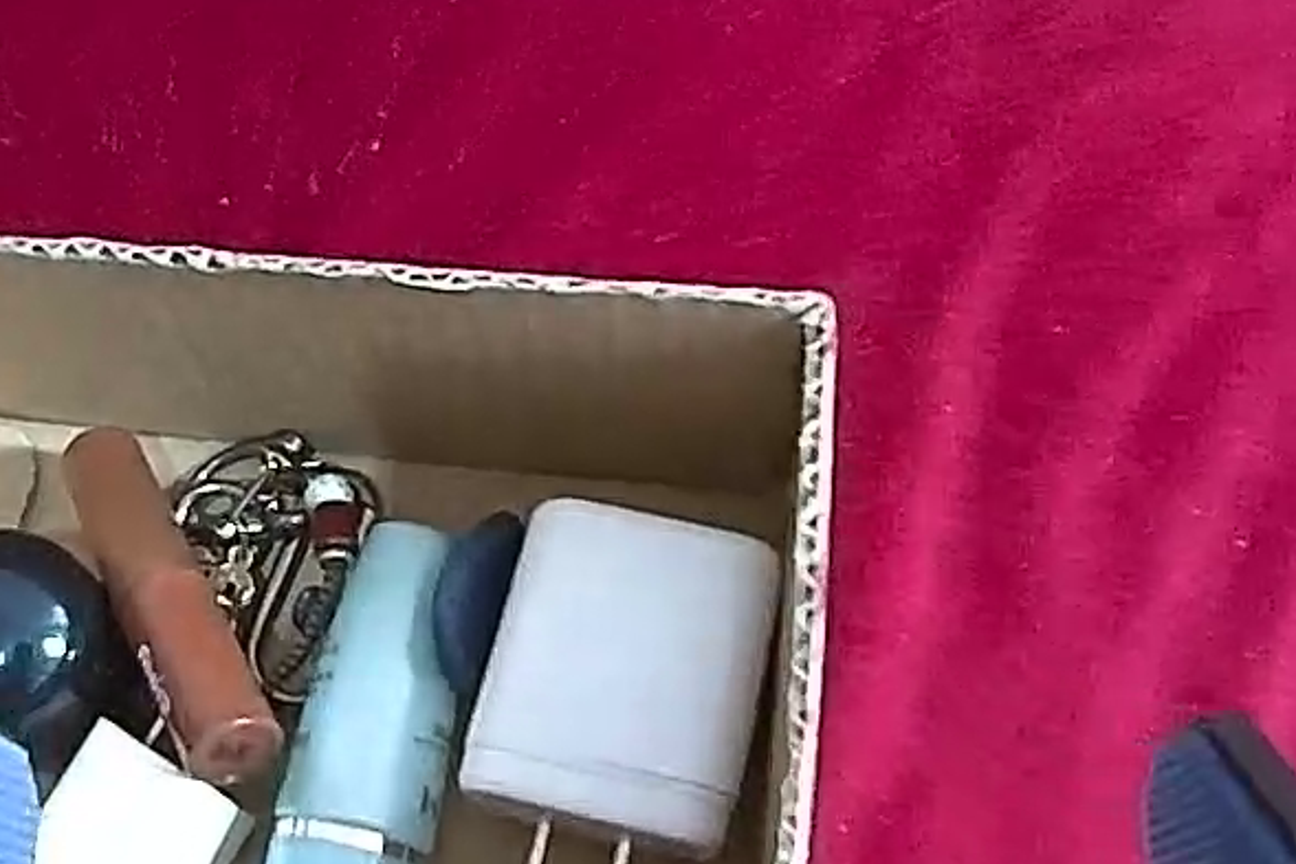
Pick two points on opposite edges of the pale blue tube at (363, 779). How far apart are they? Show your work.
True size ≈ 2.5 cm
Opposite edges: (289, 762), (443, 799)
Size in the image = √((443 − 289)² + (799 − 762)²) = 158 px
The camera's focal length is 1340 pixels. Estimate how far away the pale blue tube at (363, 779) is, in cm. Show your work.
Depth = focal length × true size / size in the image = 1340 × 2.5 / 158 = 21.2 cm
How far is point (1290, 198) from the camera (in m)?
0.27
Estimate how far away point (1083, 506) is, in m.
0.24
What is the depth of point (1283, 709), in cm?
21.9
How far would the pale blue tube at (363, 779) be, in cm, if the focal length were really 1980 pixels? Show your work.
Depth = focal length × true size / size in the image = 1980 × 2.5 / 158 = 31.3 cm
